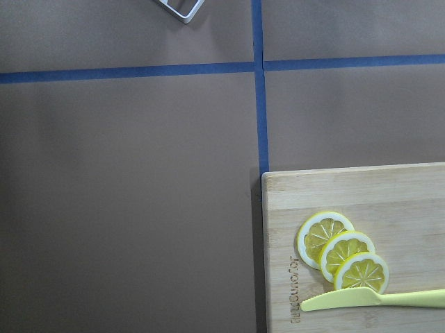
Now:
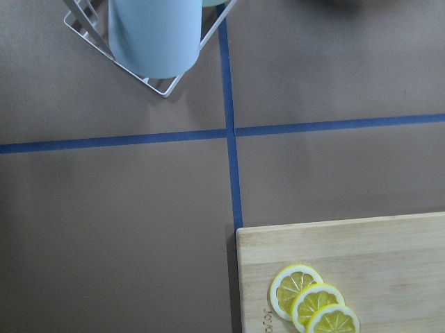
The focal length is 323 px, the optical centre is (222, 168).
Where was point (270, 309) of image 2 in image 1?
[297, 257]
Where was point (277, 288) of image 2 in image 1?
[305, 235]
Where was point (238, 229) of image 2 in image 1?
[264, 173]
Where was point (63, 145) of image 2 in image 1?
[71, 75]
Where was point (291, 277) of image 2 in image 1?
[321, 223]
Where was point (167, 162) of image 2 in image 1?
[187, 98]
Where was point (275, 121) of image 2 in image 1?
[309, 54]
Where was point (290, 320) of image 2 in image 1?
[318, 268]
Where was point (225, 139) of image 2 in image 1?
[253, 73]
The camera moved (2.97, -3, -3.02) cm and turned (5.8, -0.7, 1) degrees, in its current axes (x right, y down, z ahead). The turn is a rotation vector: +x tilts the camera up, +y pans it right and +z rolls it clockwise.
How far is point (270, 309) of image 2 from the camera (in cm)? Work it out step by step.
In image 1: (297, 257)
Lens distortion: small
Without the rotation = (297, 257) rotated by (-5.8, 0.7, -1) degrees = (306, 292)
Parallax in x = 306 - 270 = 36 px
Pixels from centre = 306 - 222 = 84 px
Depth = (focal length * move right - pixels from centre * move ahead) / parallax = (323 * 2.97 - 84 * (-3.02)) / 36 = (959.31 - (-253.68)) / 36 = 1212.99 / 36 = 33.7 cm
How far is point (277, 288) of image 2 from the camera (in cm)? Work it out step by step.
In image 1: (305, 235)
Lens distortion: small
Without the rotation = (305, 235) rotated by (-5.8, 0.7, -1) degrees = (313, 269)
Parallax in x = 313 - 277 = 36 px
Pixels from centre = 313 - 222 = 91 px
Depth = (focal length * move right - pixels from centre * move ahead) / parallax = (323 * 2.97 - 91 * (-3.02)) / 36 = (959.31 - (-274.82)) / 36 = 1234.13 / 36 = 34.3 cm
